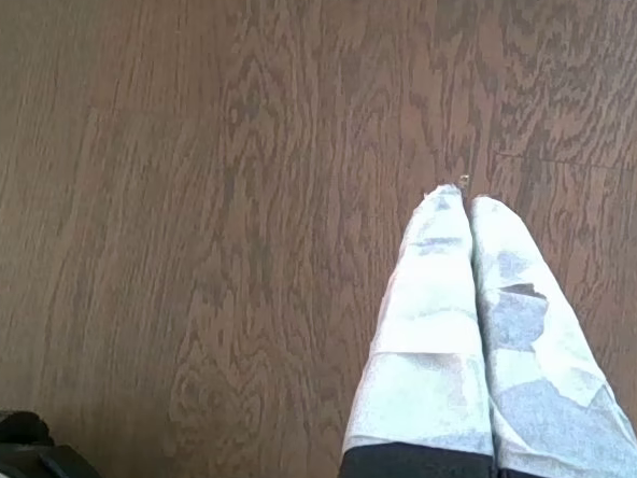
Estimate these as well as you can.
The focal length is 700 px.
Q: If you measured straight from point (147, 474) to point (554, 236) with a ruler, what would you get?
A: About 17 inches apart.
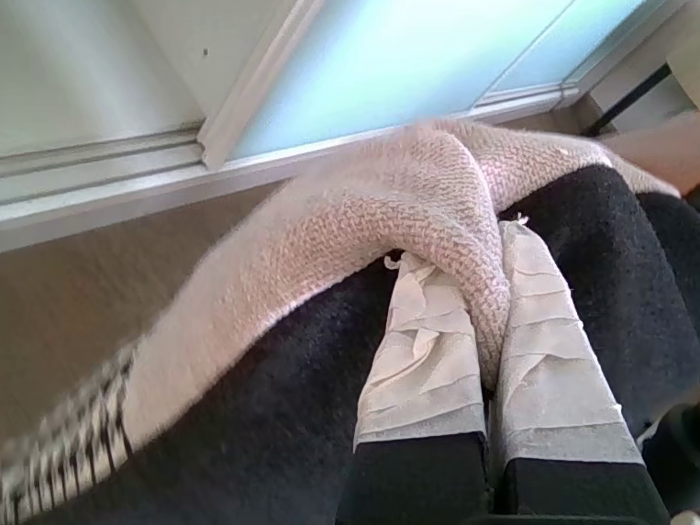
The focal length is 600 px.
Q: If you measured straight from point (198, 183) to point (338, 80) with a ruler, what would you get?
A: About 12 inches apart.
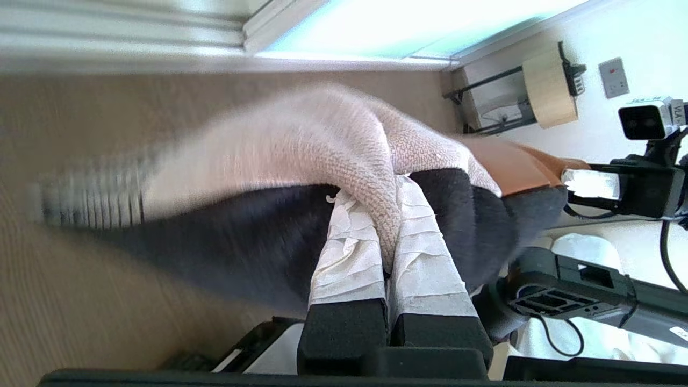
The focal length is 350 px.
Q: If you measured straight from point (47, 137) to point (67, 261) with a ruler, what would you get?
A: About 9 inches apart.
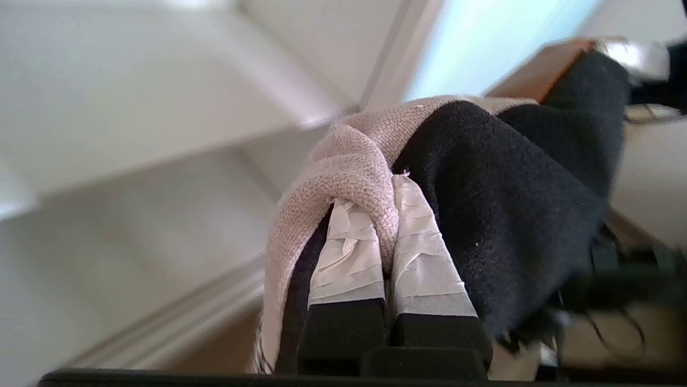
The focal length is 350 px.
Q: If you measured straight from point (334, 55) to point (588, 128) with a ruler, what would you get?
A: About 26 inches apart.
